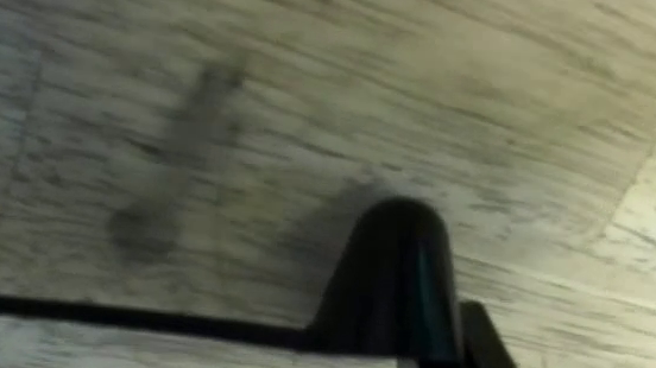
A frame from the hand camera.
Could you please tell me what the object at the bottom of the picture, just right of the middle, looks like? A black piece with a rounded tip
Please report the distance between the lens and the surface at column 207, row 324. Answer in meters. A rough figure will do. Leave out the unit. 0.16
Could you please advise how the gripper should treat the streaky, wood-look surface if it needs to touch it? Please make contact gently and avoid dragging anything hard across it, so that it doesn't get scratched.
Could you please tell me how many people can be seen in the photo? There are no people visible in the photo.
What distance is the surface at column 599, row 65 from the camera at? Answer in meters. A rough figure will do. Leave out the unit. 0.16
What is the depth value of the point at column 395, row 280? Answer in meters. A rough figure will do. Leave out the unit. 0.15
